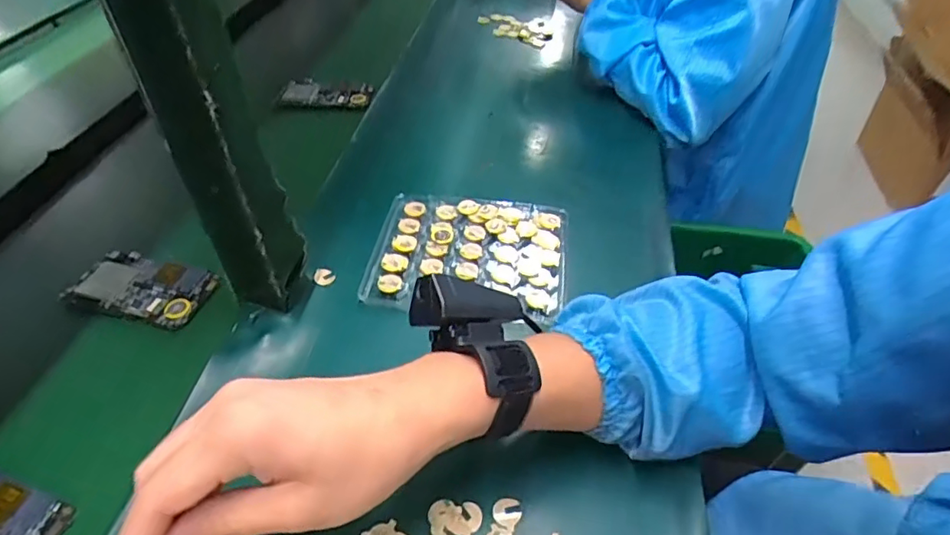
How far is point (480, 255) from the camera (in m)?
0.494
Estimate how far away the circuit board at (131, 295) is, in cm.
49.2
